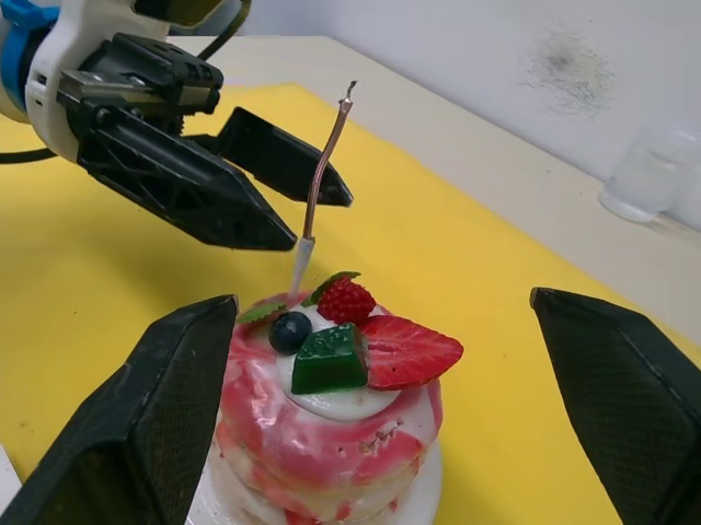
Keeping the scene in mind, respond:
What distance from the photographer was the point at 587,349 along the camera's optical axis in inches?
3.16

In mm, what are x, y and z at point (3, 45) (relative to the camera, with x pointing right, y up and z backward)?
(-138, 86, -168)

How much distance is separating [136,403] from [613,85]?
0.659 meters

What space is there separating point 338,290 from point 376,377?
0.032 meters

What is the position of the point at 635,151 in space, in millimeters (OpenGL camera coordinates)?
(343, 133, -508)

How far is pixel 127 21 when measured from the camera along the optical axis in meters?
0.169

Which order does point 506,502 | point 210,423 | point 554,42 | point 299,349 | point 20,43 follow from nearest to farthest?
1. point 210,423
2. point 299,349
3. point 20,43
4. point 506,502
5. point 554,42

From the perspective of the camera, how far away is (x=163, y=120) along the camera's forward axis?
17.5 centimetres

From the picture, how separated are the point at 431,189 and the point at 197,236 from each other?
30.6 centimetres

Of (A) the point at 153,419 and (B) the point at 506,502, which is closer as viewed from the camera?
(A) the point at 153,419

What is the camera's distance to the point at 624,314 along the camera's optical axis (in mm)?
76

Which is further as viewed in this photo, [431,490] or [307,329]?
[431,490]

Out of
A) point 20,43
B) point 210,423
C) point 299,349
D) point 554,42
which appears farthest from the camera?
point 554,42

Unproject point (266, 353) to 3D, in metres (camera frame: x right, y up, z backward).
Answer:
(-0.028, -0.031, -0.141)

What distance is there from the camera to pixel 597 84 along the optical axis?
0.558 metres

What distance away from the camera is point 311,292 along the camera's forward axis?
16.1cm

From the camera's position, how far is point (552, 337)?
0.094 m

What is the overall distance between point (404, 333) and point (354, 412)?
0.034 m

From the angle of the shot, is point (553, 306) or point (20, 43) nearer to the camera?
point (553, 306)

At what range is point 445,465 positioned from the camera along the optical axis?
20.3 centimetres

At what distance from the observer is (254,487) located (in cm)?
13.5

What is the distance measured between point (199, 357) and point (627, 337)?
7.4 cm
